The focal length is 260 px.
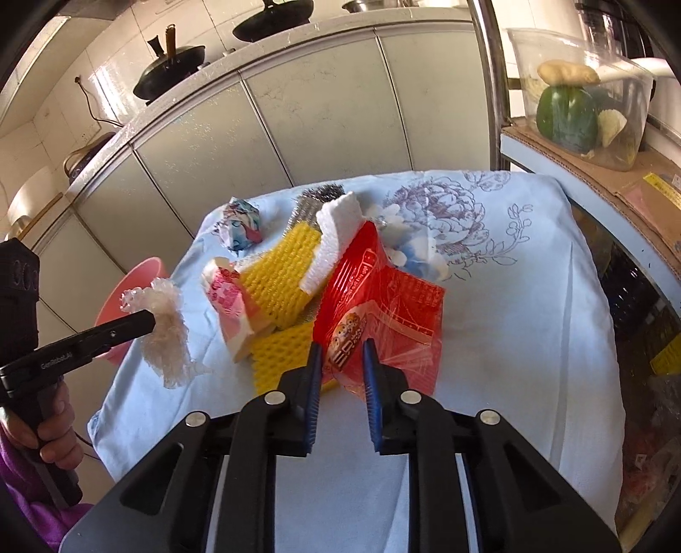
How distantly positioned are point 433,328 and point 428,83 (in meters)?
0.827

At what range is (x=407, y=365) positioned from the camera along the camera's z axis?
13.7 cm

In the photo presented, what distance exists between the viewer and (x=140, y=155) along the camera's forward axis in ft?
1.829

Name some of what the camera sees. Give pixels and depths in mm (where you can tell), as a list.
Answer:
- red wrapper (383, 298): 135 mm
- yellow foam net (277, 277)

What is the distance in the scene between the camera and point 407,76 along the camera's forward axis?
0.594 meters

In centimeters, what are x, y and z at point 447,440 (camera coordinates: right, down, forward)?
(2.8, 4.2, 5.6)

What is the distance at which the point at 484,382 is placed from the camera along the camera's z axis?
143 millimetres

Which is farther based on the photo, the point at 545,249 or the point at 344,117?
the point at 344,117

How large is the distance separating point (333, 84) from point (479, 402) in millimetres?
782

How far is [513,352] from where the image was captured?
14.7 centimetres

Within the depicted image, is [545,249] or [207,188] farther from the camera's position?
[207,188]

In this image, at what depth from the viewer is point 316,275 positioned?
0.182 meters

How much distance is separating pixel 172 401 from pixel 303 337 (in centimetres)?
16.5

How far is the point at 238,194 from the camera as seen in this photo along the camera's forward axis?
757 mm

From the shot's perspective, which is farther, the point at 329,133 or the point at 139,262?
the point at 139,262

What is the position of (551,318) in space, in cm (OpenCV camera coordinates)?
(15.6, 2.8, 14.7)

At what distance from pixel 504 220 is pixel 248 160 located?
713 millimetres

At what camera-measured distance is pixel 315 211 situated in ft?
0.790
